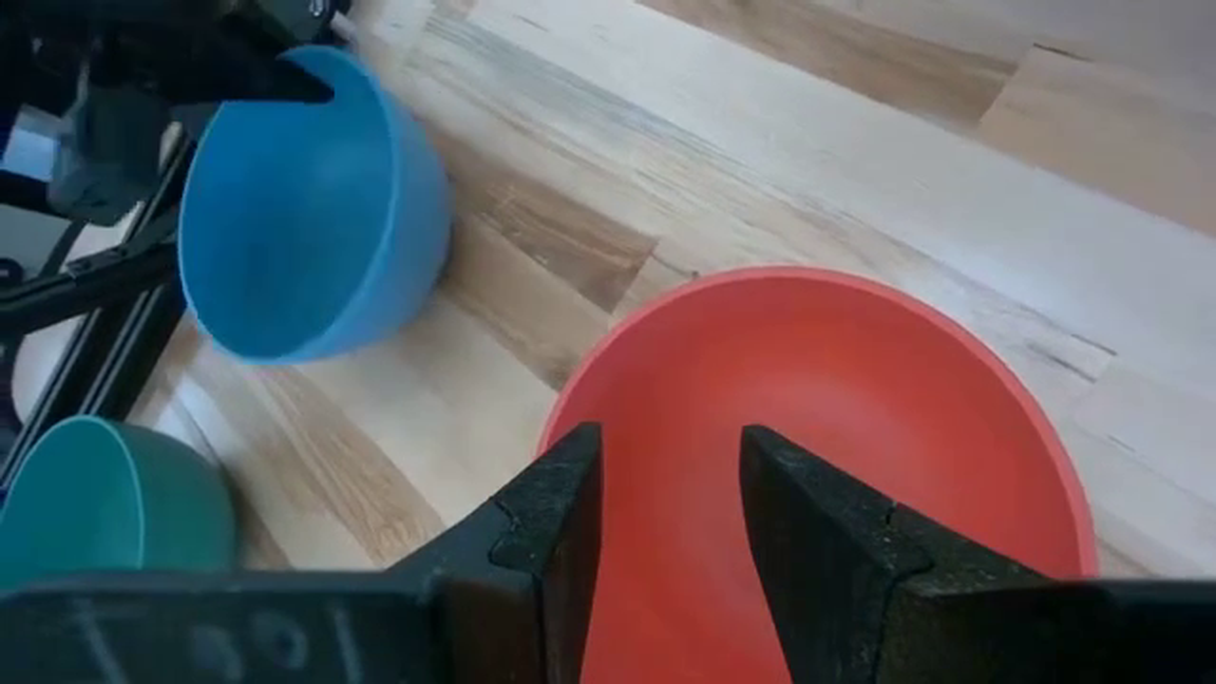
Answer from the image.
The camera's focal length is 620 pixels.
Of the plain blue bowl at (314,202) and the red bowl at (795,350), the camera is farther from the plain blue bowl.
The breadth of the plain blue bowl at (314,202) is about 14.1 centimetres.
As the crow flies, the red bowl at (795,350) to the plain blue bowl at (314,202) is 27.2 centimetres.
